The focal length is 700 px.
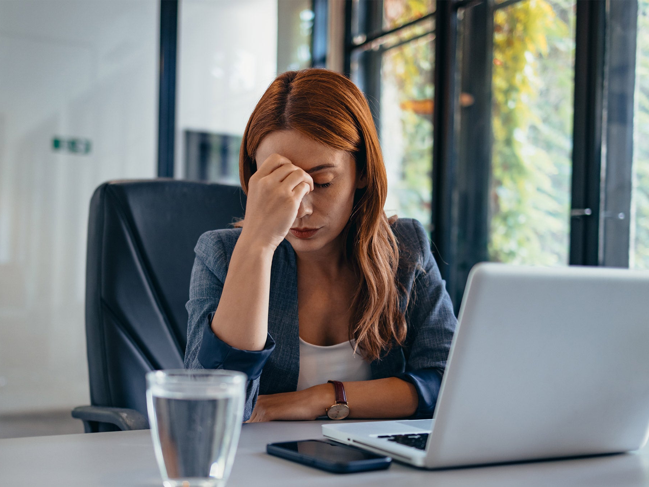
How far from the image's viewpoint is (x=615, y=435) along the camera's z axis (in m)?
0.75

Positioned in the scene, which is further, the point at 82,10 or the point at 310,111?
the point at 82,10

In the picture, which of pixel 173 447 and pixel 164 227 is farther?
pixel 164 227

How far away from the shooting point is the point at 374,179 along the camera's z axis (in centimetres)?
131

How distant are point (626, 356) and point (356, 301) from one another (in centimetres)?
67

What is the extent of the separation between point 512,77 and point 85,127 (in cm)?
211

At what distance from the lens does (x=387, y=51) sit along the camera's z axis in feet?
12.7

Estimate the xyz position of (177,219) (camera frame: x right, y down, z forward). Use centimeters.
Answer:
(-31, -5, 146)

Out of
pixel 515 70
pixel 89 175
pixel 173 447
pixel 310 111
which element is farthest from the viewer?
pixel 89 175

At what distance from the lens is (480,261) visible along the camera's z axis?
3.11 meters

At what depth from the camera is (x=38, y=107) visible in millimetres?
3414

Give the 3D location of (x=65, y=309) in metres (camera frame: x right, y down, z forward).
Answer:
(-1.32, 0.34, 3.50)

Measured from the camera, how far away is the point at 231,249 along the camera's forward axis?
49.7 inches

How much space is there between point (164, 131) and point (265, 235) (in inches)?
115

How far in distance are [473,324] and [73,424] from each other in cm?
330

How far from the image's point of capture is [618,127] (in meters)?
2.54

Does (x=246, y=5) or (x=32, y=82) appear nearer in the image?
(x=32, y=82)

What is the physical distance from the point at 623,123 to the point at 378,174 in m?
1.57

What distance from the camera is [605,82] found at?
8.43 ft

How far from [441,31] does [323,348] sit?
8.23ft

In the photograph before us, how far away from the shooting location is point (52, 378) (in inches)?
136

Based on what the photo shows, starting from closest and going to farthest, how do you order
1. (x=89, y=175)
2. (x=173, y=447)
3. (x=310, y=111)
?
1. (x=173, y=447)
2. (x=310, y=111)
3. (x=89, y=175)

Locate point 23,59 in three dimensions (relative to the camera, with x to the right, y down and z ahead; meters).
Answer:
(-1.48, -0.90, 3.37)
